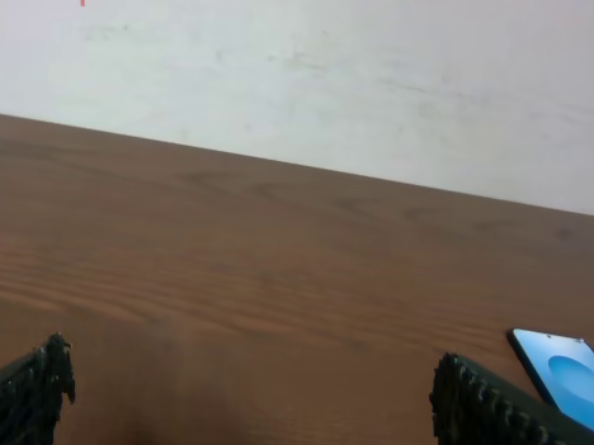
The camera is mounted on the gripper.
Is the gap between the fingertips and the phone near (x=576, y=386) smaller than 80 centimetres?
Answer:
Yes.
